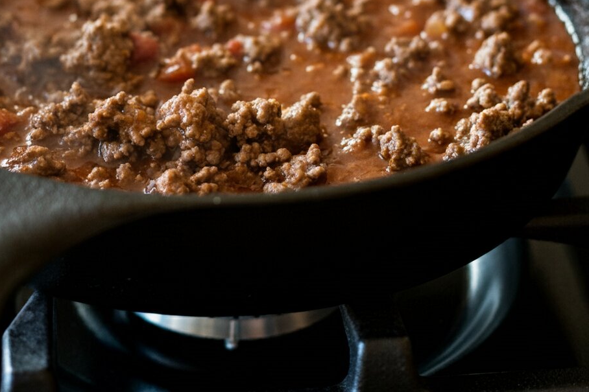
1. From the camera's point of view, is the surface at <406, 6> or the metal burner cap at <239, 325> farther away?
Farther: the surface at <406, 6>
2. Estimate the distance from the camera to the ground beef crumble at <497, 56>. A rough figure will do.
51 cm, roughly.
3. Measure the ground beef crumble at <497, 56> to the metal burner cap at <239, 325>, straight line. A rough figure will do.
About 14 cm apart.
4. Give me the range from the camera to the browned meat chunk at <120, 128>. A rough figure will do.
Estimated at 46 cm.
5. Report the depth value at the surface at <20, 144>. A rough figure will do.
47 cm or so.
